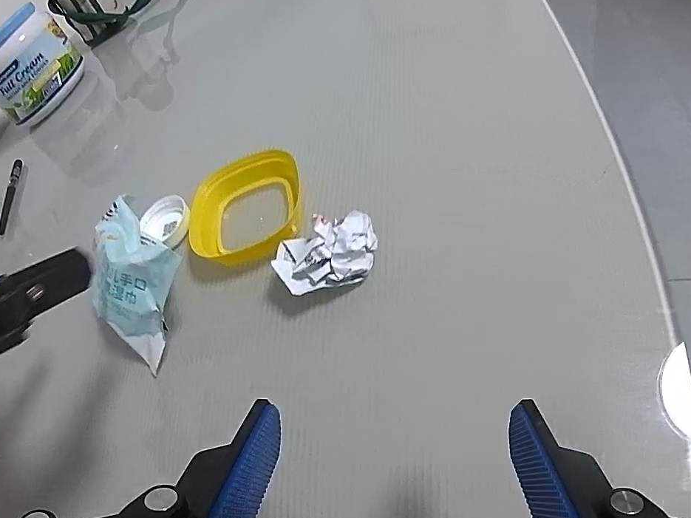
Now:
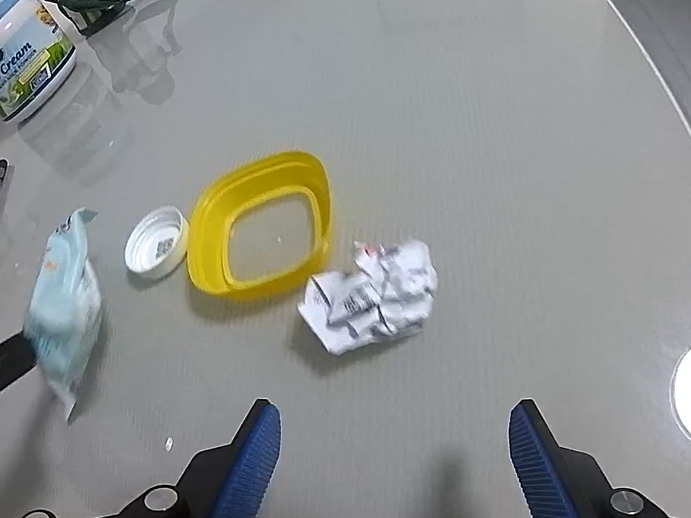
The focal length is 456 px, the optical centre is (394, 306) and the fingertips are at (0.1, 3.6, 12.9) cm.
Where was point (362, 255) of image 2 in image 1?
[319, 223]
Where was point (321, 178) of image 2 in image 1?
[293, 170]
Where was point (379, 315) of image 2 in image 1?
[330, 267]
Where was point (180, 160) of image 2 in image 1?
[181, 158]
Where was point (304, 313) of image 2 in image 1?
[276, 268]
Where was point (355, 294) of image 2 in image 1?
[313, 252]
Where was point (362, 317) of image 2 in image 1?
[318, 269]
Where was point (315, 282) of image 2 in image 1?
[284, 245]
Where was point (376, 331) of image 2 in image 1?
[328, 279]
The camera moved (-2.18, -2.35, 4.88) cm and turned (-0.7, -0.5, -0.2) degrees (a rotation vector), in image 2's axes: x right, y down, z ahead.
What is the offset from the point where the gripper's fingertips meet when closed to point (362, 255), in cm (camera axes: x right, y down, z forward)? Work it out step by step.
Same point in image 1: (319, 223)
Lens distortion: small
Corrected for the turn = (319, 223) rotated by (0.7, 0.5, 0.2) degrees = (323, 217)
Shift in x = 323 - 362 = -39 px
Pixels from centre = 323 - 394 = -71 px
Depth = (focal length × move right - pixels from centre × move ahead) / shift = (456 × (-2.18) - (-71) × 4.88) / (-39) = (-994.08 - (-346.48)) / (-39) = -647.6 / (-39) = 16.6 cm
Right of the camera = (x - centre x) × depth / focal length = (362 - 394) × 16.6 / 456 = -1.2 cm
Down from the camera = (y - centre y) × depth / focal length = (255 - 306) × 16.6 / 456 = -1.9 cm
Offset = (right, down, depth) - fingertips = (-1.2, -1.9, 16.6) - (0.1, 3.6, 12.9) = (-1.3, -5.5, 3.7) cm
Would closing now pinch that exact spot? no
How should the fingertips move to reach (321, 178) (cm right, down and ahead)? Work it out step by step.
Same point in image 1: (293, 170)
Lens distortion: too large to triangulate
Depth ≈ 19.7 cm
Right of the camera ≈ -3.3 cm
Down from the camera ≈ -5.7 cm
Offset = (right, down, depth) - fingertips = (-3.3, -5.7, 19.7) - (0.1, 3.6, 12.9) = (-3.4, -9.3, 6.8) cm
Would closing now pinch that exact spot? no
